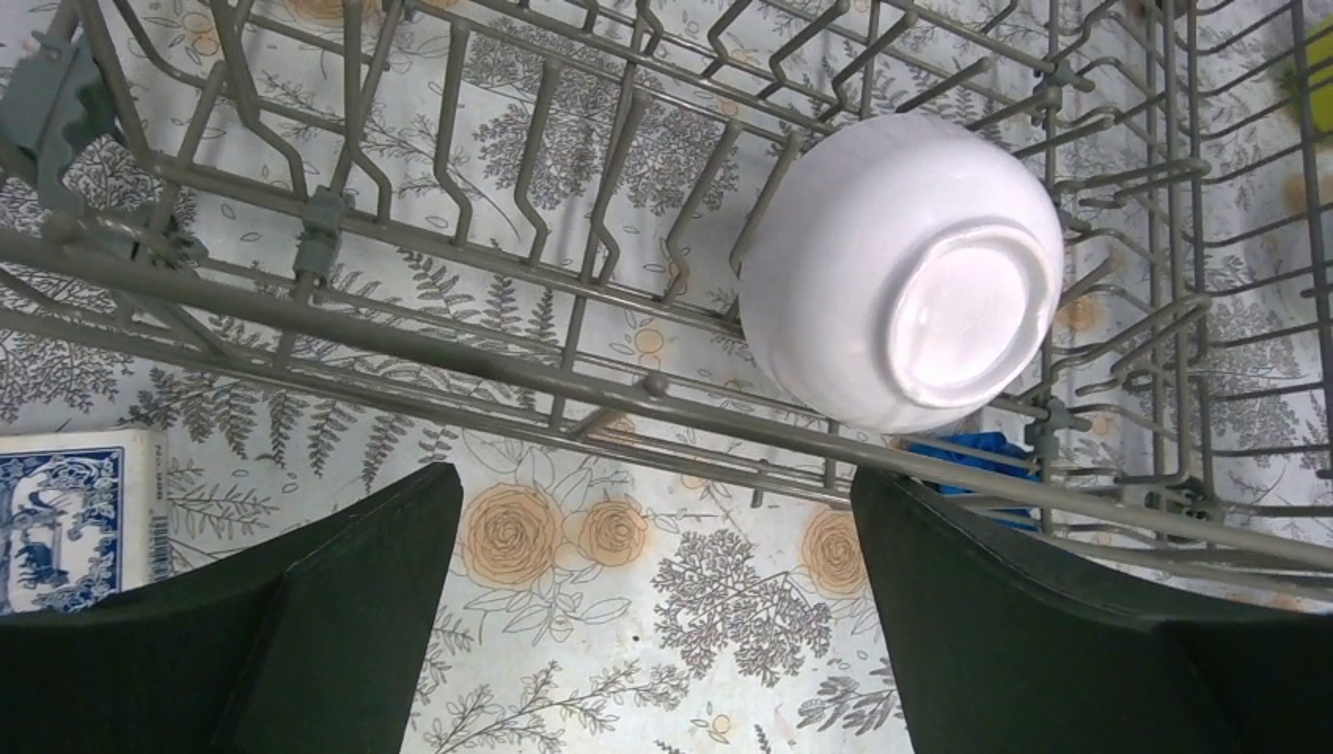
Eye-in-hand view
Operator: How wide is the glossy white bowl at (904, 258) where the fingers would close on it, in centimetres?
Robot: 9.5
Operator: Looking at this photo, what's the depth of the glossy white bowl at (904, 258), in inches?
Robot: 7.4
